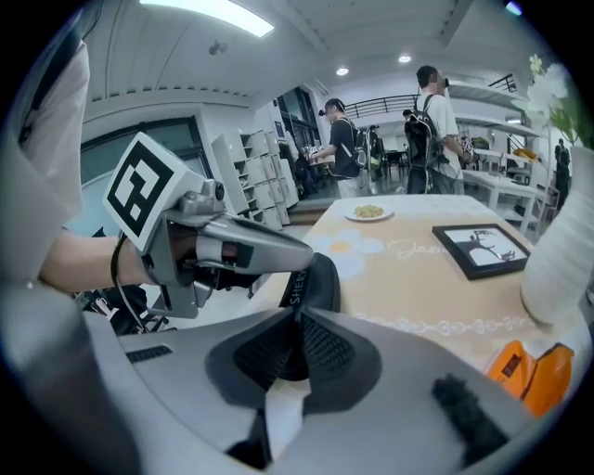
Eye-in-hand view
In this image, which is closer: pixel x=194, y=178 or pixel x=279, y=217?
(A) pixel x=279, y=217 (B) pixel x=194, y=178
B
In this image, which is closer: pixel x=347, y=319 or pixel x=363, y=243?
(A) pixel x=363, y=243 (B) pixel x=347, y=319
B
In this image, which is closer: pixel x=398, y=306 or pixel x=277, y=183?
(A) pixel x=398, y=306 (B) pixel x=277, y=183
A
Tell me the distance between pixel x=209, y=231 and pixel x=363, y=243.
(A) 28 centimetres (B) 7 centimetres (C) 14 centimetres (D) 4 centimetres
A
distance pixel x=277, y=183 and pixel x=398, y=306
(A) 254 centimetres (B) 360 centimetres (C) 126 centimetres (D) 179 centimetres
A
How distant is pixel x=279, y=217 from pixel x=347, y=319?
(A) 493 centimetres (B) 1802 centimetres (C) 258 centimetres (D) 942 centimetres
C
